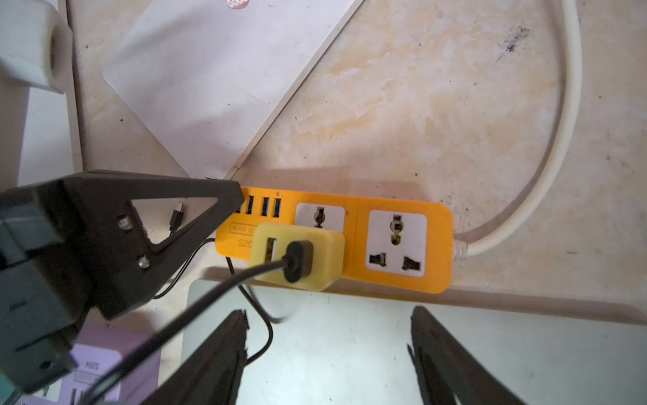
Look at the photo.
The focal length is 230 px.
### Camera distance of the yellow charger at x=328, y=257?
A. 3 cm
B. 10 cm
C. 6 cm
D. 18 cm
B

### how much do i slide the jaws over and up or down so they're lined up on the yellow charger at x=328, y=257
A. right by 0 cm, down by 2 cm
B. right by 0 cm, up by 2 cm
B

### how far forward must the claw go to be level with the orange power strip at x=353, y=241
A. 6 cm
B. 1 cm
C. 11 cm
D. 3 cm
A

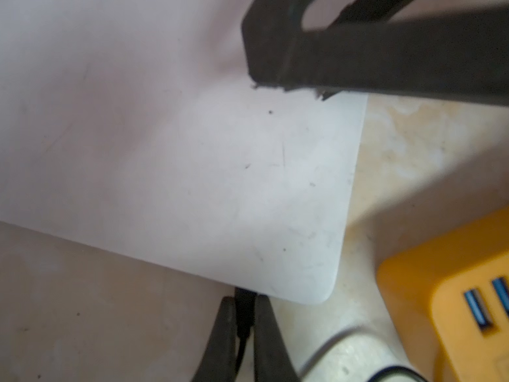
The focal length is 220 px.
### Camera distance of the black charger plug at x=245, y=312?
A. 5 cm
B. 9 cm
C. 3 cm
B

